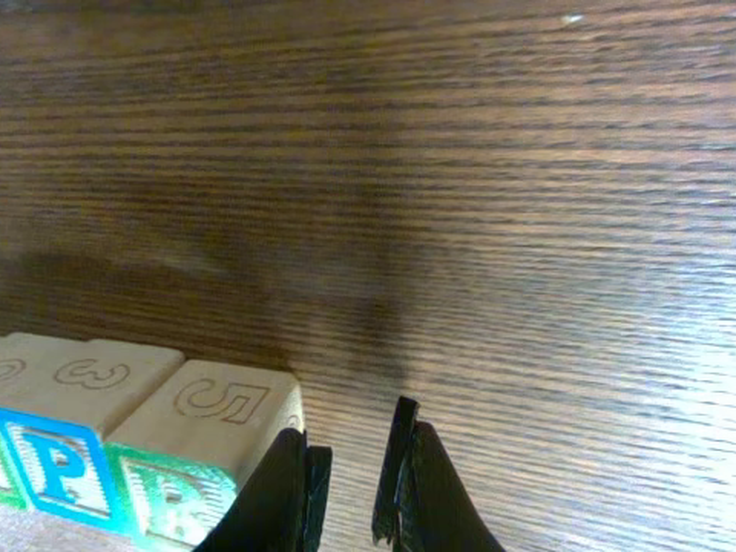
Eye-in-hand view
<question>Estimate the distance between the camera and the point at (469, 238). Give it in mm. Roughly is fine.</question>
<answer>90</answer>
<question>What is the direct line distance between the point at (469, 238) and the point at (203, 310) in mm? Roughly is fine.</question>
<answer>62</answer>
<question>If you measured from the camera, would the point at (5, 189) or the point at (416, 200) be closer?</question>
<answer>point at (416, 200)</answer>
<question>Need depth of the point at (445, 43) from the camera. Give it in mm. Roughly is fine.</question>
<answer>79</answer>
<question>Need depth of the point at (538, 134) from the camera. Give it in mm. Roughly is fine.</question>
<answer>80</answer>
<question>What's the camera's distance to the point at (270, 197) in mm? Roughly is fine.</question>
<answer>96</answer>
